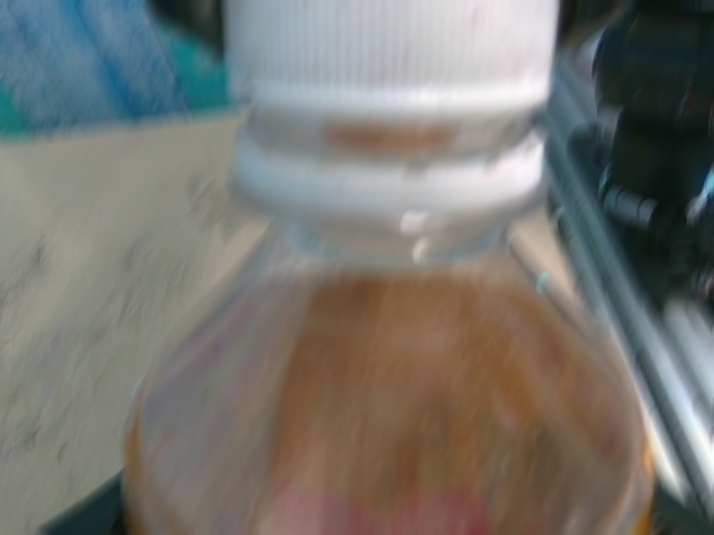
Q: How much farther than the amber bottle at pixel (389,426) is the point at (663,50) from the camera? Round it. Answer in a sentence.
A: Subtracting the depth of the amber bottle at pixel (389,426) from that of the point at (663,50) gives 0.21 metres.
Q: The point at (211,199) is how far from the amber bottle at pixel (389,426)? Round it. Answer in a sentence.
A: In the real scene, the amber bottle at pixel (389,426) and the point at (211,199) are separated by 0.44 metres, point to point.
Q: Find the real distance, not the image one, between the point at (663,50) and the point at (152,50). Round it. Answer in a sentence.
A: The point at (663,50) and the point at (152,50) sit about 0.57 metres from each other.
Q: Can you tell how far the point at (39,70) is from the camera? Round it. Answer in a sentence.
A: The camera is separated from the point at (39,70) by 0.64 metres.
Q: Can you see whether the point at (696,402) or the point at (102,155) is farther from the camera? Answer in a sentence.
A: Comparing how far the point at (696,402) and the point at (102,155) are from the camera, the farther is the point at (102,155).
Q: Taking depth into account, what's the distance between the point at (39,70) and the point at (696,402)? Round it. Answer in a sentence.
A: Between the point at (39,70) and the point at (696,402), the distance is 0.78 metres.
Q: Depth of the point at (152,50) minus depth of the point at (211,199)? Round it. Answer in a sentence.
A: The point at (152,50) sits deeper in the scene than the point at (211,199), by 0.15 metres.
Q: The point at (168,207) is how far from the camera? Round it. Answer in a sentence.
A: Measured from the camera, the point at (168,207) is 0.46 metres away.
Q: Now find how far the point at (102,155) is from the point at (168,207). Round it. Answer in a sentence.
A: distance from the point at (168,207) to the point at (102,155) is roughly 0.17 metres
